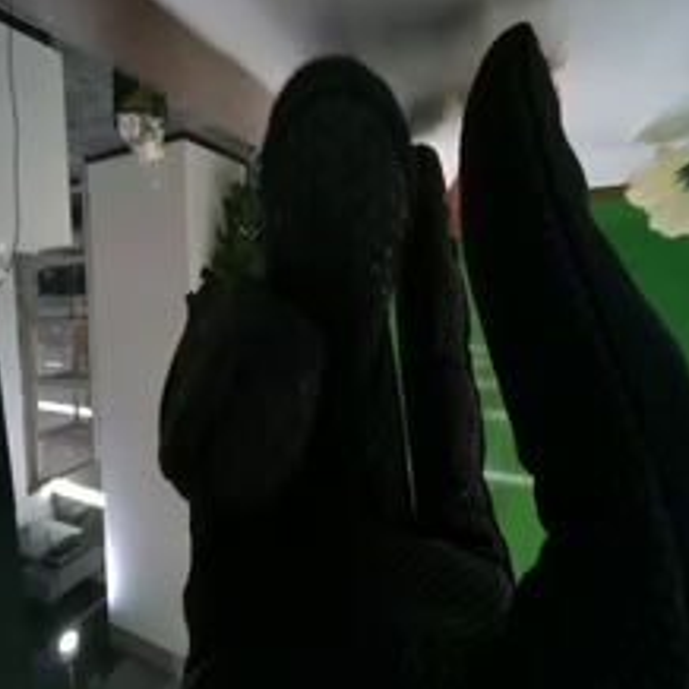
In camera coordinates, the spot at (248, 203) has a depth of 2812 millimetres.
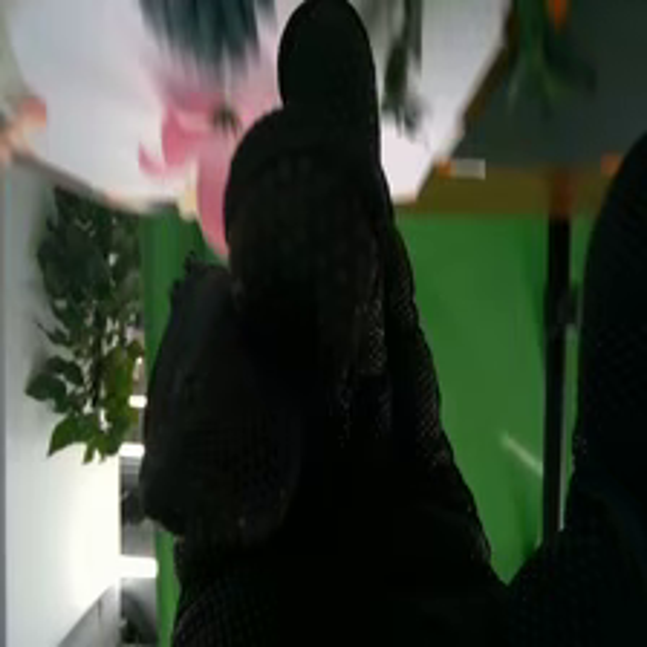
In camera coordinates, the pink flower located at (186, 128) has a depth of 163 millimetres.
